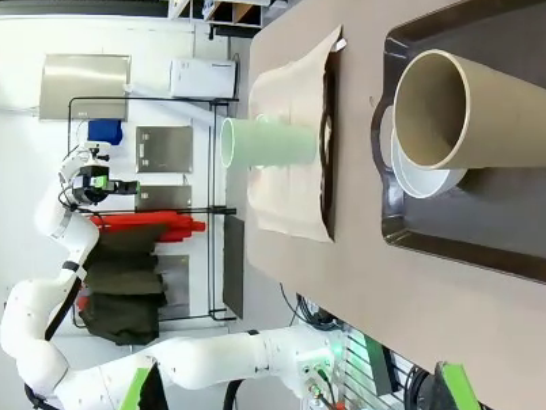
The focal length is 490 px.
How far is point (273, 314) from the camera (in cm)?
351.7
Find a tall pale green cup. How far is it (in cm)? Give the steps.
Pixel: (265, 141)
Endpoints: (268, 117), (270, 164)
Size in the image = √((270 - 268)² + (164 - 117)²) = 47 px
Actual size ≈ 8.2 cm
Depth = focal length · actual size / size in the image = 490 · 8.2 / 47 = 85.5 cm
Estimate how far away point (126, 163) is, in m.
4.145
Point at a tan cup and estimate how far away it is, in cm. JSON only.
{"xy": [534, 121], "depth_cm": 33.1}
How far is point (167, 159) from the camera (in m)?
4.289
